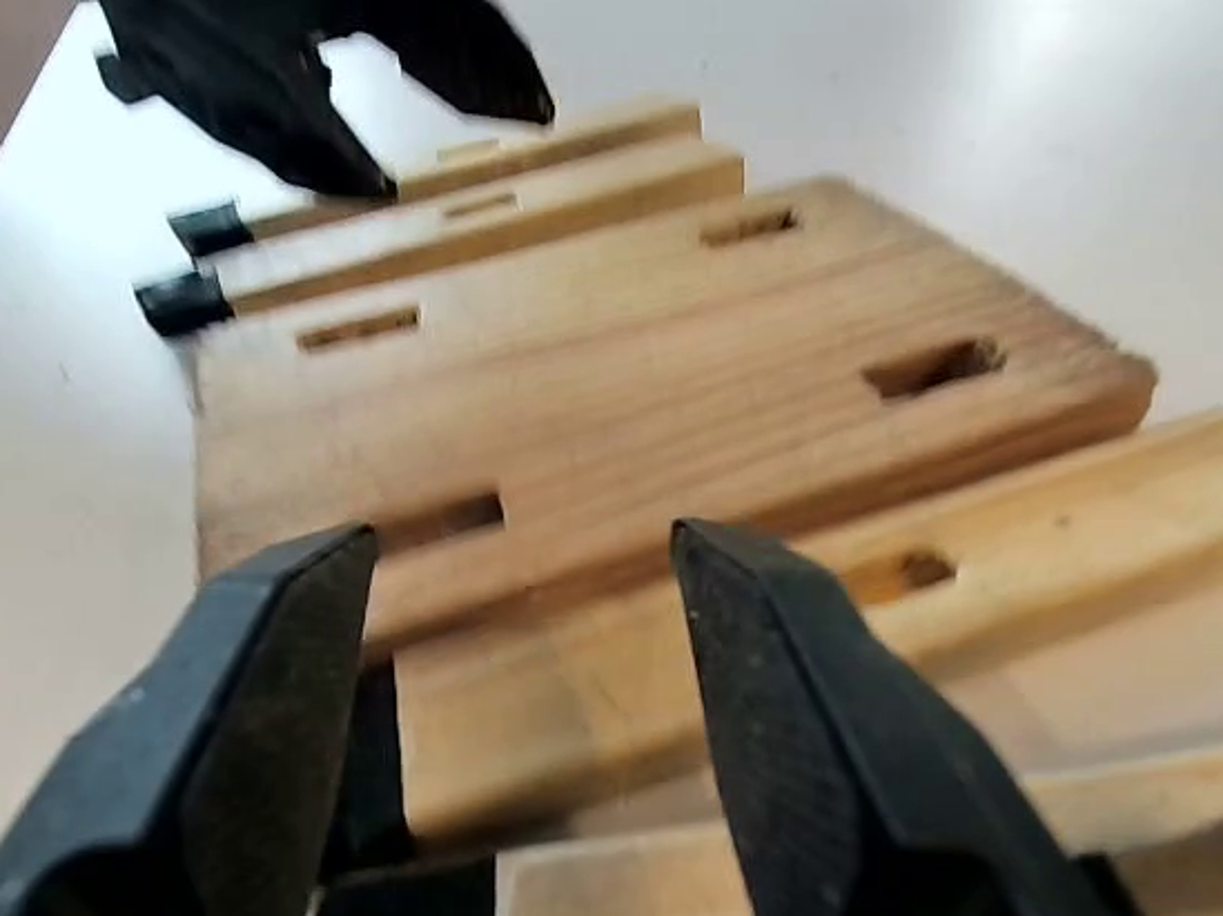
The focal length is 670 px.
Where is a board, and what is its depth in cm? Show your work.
Pixel: (825, 395)
Edges: (202, 558), (1036, 298)
Size in pixels = √((1036 - 202)² + (558 - 298)²) = 874 px
Real size ≈ 22.4 cm
Distance from the camera = focal length × real size / size in pixels = 670 × 22.4 / 874 = 17.2 cm
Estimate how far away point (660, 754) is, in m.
0.117
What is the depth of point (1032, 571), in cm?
13.2
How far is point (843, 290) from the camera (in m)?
0.197
